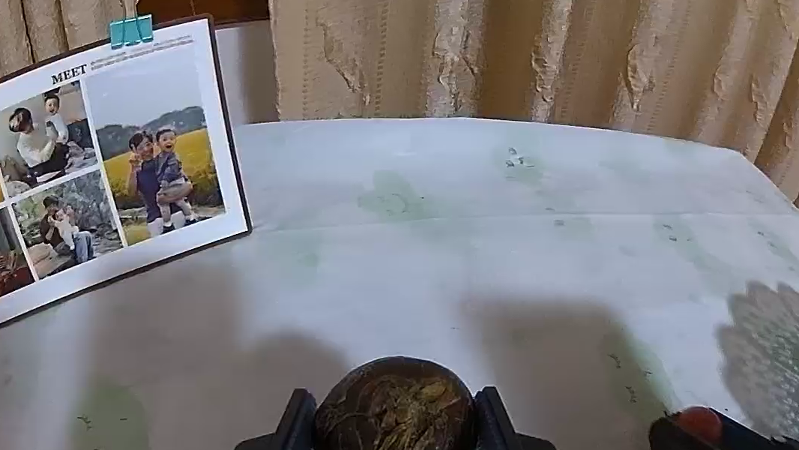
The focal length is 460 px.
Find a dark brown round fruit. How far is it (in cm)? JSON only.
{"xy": [397, 424], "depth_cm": 10.2}
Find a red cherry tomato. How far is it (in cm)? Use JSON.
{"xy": [701, 421], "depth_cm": 16.8}
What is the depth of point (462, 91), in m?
0.641
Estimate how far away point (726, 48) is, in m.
0.545
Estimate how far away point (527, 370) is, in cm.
22.7
